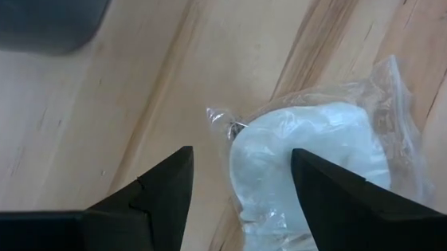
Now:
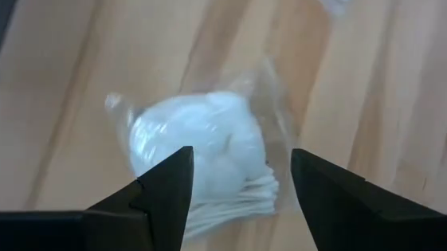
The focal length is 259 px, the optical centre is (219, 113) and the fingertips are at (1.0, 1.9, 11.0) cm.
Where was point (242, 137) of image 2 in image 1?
[364, 160]
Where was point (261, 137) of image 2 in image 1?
[386, 159]
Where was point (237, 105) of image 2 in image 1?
[359, 121]
